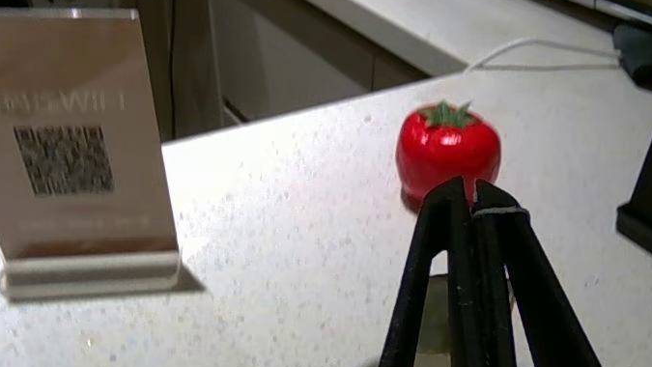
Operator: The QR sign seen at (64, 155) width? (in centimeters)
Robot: about 4.4 centimeters
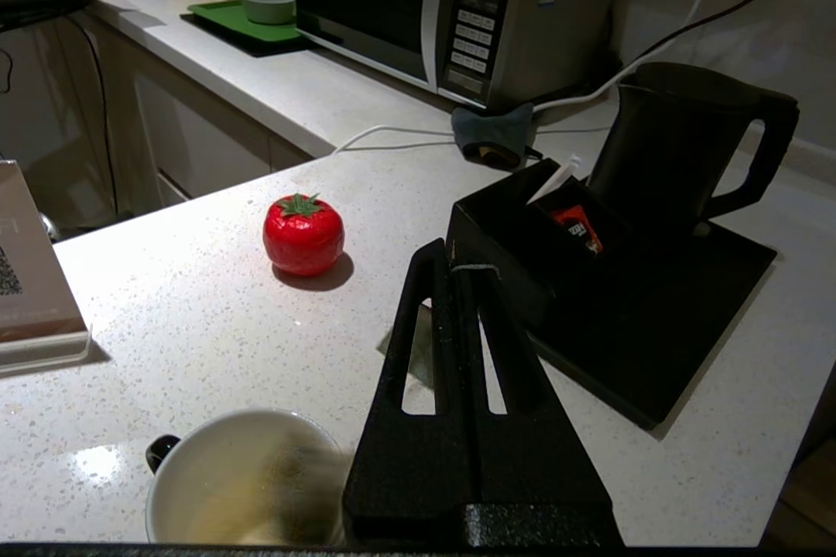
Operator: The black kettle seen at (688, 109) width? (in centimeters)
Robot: about 18.5 centimeters
